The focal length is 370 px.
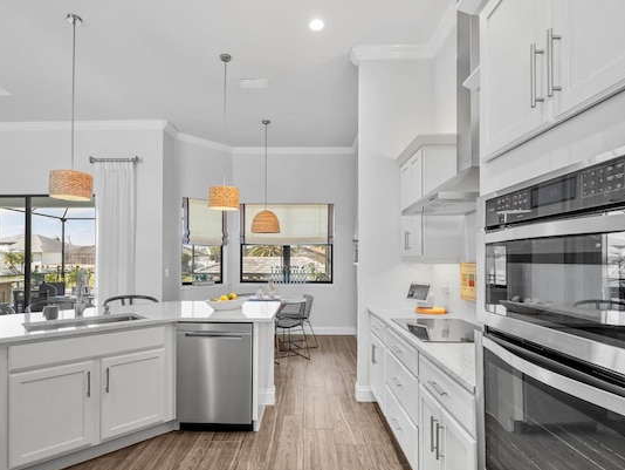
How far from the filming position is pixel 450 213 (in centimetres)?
288

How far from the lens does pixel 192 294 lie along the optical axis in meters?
5.89

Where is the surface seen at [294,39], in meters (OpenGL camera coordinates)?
(-0.16, 1.70, -3.33)

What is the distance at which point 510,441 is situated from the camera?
1075 mm

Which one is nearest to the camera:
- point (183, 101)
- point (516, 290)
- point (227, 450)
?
point (516, 290)

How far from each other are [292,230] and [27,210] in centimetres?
399

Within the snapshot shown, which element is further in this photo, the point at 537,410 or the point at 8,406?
the point at 8,406

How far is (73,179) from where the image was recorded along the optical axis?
3.09 m

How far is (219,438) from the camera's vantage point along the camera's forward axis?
267cm

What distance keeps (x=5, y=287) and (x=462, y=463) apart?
6207 mm

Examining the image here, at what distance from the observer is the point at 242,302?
343 centimetres

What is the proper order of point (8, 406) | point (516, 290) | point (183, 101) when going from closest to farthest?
point (516, 290)
point (8, 406)
point (183, 101)

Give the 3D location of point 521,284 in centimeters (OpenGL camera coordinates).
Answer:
(58, -14, -105)

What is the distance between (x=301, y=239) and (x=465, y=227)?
3.92 metres

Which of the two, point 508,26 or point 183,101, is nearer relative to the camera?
point 508,26

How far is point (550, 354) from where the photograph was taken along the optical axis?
93cm

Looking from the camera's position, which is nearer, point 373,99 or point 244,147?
point 373,99

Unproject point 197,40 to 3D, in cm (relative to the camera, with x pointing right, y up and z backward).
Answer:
(-102, 171, -333)

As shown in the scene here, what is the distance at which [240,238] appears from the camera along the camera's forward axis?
652 cm

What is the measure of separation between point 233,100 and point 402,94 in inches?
80.5

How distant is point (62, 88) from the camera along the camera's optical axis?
13.9 feet

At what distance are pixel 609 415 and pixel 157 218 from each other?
530 cm

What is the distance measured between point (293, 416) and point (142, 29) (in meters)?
3.51
